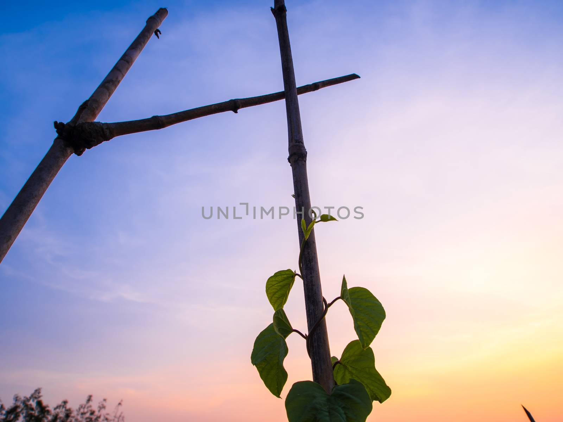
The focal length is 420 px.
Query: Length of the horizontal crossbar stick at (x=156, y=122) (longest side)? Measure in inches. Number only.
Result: 17.4
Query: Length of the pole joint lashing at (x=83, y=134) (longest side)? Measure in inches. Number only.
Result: 3.0
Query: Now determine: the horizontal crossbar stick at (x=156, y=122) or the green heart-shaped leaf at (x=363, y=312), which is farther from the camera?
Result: horizontal crossbar stick
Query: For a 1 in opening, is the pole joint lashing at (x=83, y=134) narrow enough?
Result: No.
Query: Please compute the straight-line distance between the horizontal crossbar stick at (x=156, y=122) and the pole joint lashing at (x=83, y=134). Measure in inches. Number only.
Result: 4.2
